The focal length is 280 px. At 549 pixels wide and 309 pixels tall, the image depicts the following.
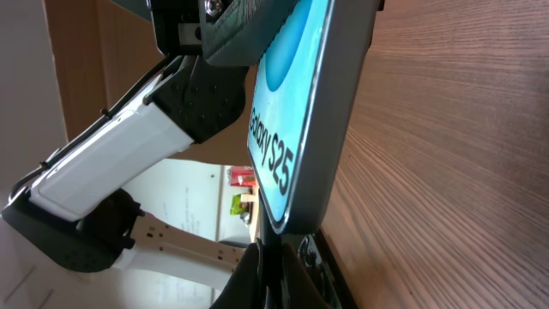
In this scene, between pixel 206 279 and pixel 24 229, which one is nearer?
pixel 24 229

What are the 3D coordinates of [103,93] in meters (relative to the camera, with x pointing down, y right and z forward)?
(-0.187, -0.526, 0.863)

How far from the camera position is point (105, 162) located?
0.821ft

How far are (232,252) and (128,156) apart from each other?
24.1 cm

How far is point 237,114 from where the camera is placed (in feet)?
0.72

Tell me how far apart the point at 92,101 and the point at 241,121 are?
47.4 centimetres

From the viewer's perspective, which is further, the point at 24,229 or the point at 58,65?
the point at 58,65

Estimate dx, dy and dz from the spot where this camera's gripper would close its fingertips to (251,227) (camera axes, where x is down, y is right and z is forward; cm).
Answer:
(60.5, -17.4, 233.3)

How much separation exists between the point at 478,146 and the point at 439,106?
0.06m

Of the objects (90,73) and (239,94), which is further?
(90,73)

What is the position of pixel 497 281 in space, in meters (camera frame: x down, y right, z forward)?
(0.098, 0.172, 0.210)

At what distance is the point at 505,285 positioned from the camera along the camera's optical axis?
0.20 meters

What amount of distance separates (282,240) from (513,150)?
0.21 metres

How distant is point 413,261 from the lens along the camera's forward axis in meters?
0.30

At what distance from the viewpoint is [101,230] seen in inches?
12.29

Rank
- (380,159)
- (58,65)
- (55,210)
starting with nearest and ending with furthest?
(55,210)
(380,159)
(58,65)

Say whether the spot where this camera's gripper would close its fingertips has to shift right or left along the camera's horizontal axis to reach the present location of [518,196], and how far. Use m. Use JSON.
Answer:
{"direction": "right", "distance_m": 0.179}

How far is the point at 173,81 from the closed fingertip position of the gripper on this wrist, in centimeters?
15.3

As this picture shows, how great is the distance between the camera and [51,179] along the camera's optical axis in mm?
260

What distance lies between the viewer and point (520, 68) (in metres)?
0.20

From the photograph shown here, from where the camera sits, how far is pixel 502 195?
0.21 m

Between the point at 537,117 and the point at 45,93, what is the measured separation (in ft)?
8.26

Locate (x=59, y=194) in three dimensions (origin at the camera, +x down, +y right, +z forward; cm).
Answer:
(4.0, -20.7, 26.8)

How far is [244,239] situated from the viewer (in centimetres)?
260.8

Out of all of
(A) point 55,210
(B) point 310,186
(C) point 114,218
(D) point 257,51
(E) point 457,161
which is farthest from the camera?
(C) point 114,218

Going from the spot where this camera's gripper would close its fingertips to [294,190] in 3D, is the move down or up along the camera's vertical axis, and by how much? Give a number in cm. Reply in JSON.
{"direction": "up", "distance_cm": 2.7}

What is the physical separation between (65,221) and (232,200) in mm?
2200
